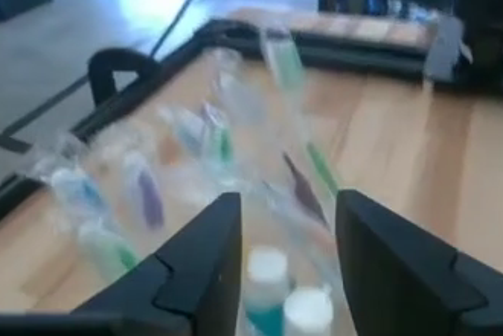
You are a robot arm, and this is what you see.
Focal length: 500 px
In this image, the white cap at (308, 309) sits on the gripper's right.
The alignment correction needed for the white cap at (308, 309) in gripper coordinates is 2 cm right and 10 cm down.
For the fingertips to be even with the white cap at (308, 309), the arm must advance 9 cm.
